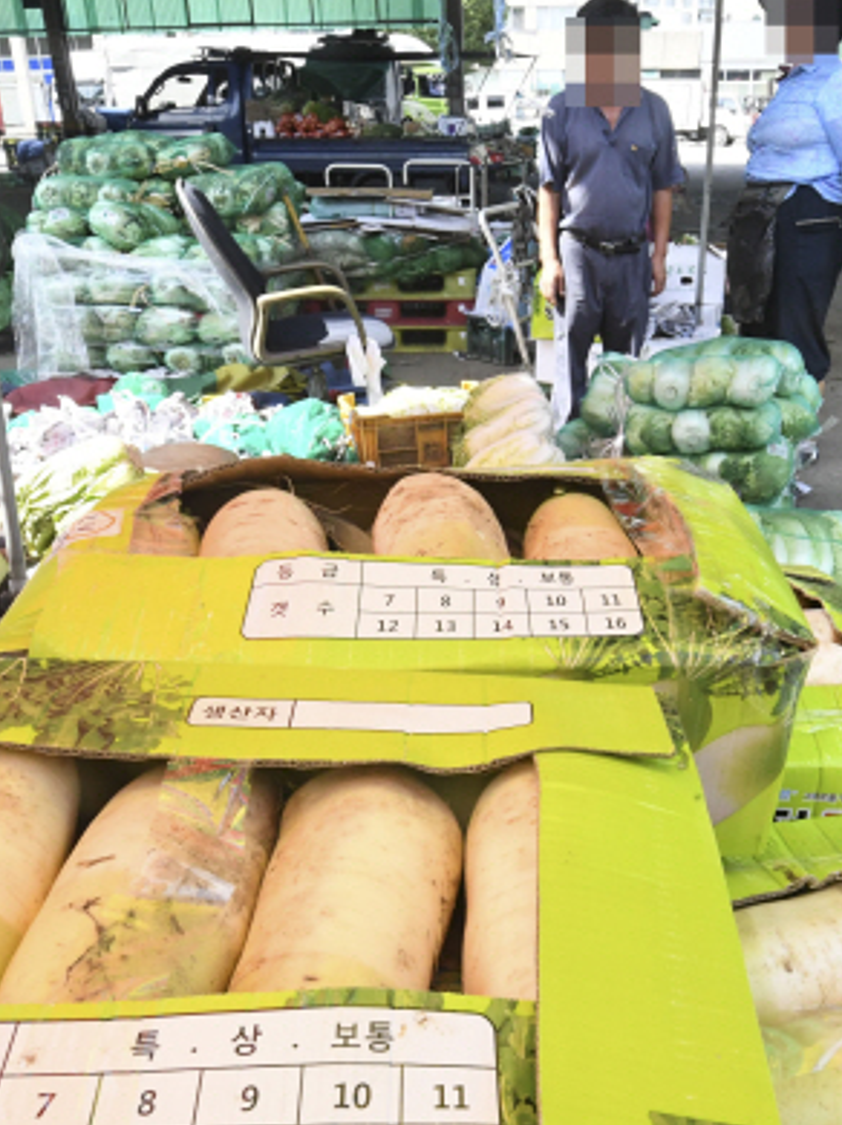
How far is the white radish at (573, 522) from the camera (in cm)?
160.4
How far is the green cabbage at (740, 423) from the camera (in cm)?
356.8
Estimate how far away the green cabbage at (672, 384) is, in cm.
359.2
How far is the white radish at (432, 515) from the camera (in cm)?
157.8
